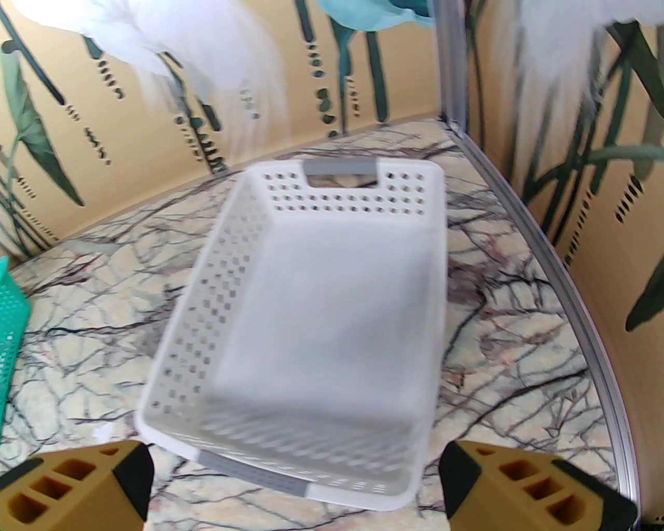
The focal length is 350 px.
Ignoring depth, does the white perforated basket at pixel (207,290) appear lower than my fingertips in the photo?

no

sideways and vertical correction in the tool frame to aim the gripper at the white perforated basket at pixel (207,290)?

left: 0.087 m, down: 0.076 m

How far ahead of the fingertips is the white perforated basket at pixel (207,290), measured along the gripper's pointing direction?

0.211 m

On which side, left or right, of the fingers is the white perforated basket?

left

